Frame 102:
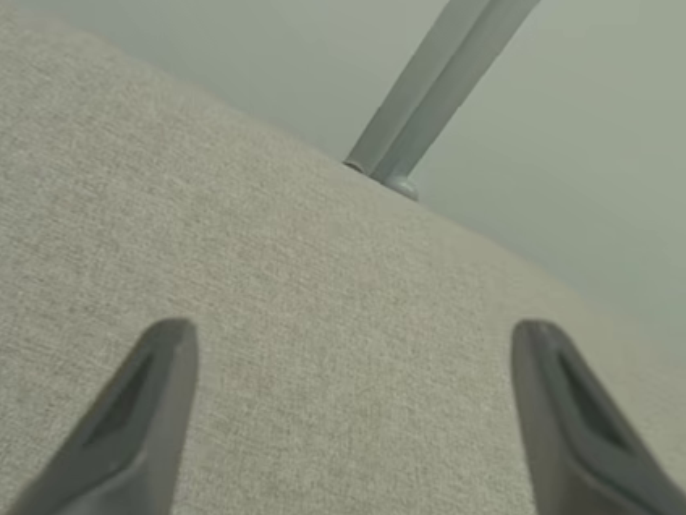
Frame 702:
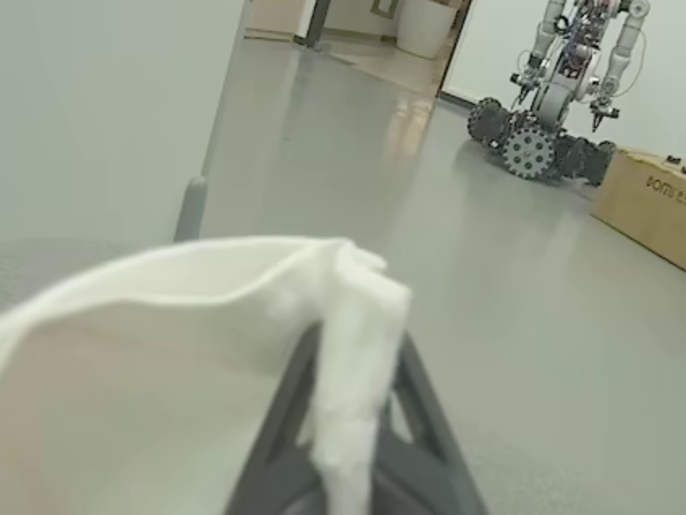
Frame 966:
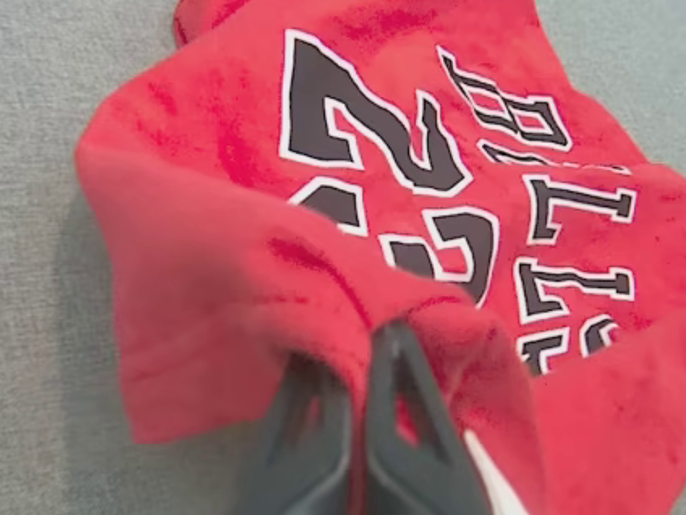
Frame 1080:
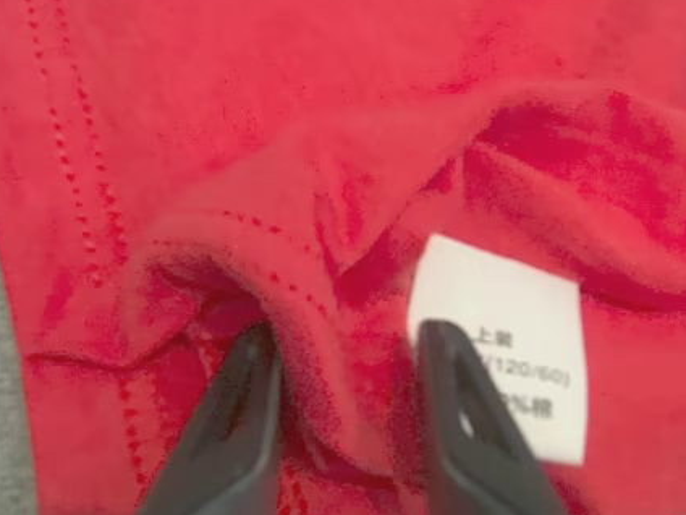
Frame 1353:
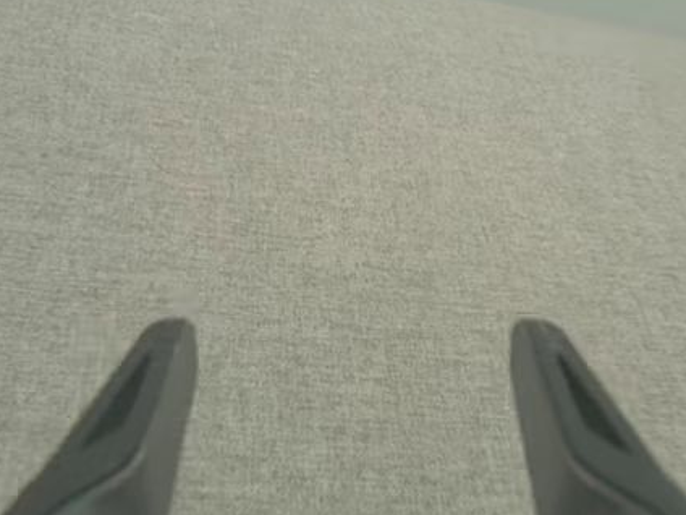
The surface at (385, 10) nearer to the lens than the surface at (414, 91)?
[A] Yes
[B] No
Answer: B
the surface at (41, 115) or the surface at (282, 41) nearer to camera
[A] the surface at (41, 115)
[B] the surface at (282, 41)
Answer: A
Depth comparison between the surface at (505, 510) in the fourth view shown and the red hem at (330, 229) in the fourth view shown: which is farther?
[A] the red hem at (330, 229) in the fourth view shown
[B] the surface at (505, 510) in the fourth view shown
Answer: A
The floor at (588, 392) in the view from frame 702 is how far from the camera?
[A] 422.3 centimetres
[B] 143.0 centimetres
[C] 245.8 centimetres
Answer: B
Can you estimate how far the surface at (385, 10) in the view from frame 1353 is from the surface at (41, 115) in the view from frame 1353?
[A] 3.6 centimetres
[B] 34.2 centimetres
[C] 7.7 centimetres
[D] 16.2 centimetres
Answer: D
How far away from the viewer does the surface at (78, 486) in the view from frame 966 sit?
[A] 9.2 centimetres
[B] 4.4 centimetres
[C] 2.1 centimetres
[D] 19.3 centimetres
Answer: D
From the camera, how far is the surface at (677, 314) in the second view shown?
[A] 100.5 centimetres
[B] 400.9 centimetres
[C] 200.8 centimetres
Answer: C
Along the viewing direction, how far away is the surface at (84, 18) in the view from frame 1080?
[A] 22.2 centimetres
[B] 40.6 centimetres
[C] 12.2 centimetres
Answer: C
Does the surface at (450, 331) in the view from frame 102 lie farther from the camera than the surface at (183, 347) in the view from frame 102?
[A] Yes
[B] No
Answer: A
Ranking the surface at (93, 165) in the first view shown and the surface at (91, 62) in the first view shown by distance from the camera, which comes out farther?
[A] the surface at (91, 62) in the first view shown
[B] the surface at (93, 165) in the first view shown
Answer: A
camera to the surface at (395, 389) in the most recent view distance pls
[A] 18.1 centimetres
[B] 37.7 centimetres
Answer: A
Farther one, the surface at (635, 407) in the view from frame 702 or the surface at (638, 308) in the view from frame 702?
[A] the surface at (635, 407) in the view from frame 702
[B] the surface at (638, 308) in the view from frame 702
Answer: B
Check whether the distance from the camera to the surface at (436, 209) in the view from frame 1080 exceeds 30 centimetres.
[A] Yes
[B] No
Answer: B
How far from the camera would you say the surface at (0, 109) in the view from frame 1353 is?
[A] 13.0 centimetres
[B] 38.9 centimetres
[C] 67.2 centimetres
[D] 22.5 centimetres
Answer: D
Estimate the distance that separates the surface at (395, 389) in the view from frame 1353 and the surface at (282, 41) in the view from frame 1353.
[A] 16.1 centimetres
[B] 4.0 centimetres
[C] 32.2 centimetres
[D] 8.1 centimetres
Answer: A
